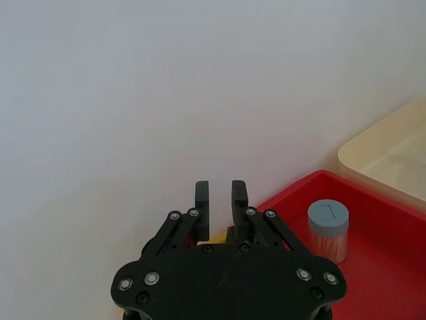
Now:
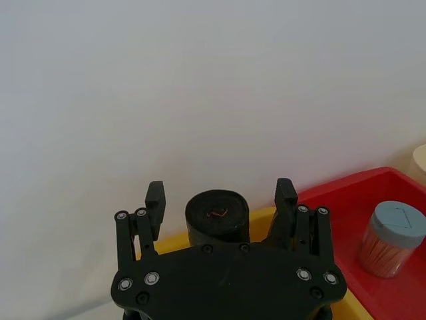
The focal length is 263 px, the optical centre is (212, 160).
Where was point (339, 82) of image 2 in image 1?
[250, 118]
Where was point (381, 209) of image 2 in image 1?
[311, 208]
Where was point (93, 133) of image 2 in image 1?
[58, 211]
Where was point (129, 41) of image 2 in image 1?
[70, 138]
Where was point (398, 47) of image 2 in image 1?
[289, 79]
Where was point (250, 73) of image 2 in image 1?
[173, 133]
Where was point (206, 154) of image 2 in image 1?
[156, 202]
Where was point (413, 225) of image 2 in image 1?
[336, 216]
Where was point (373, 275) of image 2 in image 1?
hidden
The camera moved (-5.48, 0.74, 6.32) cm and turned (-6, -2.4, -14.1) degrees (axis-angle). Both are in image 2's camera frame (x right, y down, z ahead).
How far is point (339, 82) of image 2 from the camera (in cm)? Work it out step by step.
Same point in image 1: (250, 118)
Lens distortion: small
Corrected for the turn = (250, 118) rotated by (6, 2.4, 14.1) degrees = (275, 101)
Parallax in x = 275 − 339 = -64 px
Pixels from centre = 275 − 212 = 63 px
Depth = (focal length × move right − pixels from centre × move ahead) / parallax = (263 × (-5.48) − 63 × 6.32) / (-64) = (-1441.24 − 398.16) / (-64) = -1839.4 / (-64) = 28.7 cm
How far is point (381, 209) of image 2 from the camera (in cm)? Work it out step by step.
Same point in image 1: (311, 208)
Lens distortion: small
Corrected for the turn = (311, 208) rotated by (6, 2.4, 14.1) degrees = (310, 205)
Parallax in x = 310 − 381 = -71 px
Pixels from centre = 310 − 212 = 98 px
Depth = (focal length × move right − pixels from centre × move ahead) / parallax = (263 × (-5.48) − 98 × 6.32) / (-71) = (-1441.24 − 619.36) / (-71) = -2060.6 / (-71) = 29.0 cm
